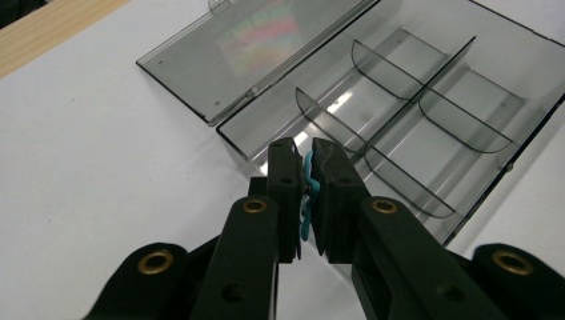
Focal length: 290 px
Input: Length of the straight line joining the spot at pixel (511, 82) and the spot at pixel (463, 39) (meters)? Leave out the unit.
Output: 0.05
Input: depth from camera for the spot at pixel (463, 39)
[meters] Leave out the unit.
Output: 0.21
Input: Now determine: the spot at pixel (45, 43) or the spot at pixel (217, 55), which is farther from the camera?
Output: spot at pixel (45, 43)
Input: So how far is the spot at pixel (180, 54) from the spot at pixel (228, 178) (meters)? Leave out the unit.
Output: 0.12
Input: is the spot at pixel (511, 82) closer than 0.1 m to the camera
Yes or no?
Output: No
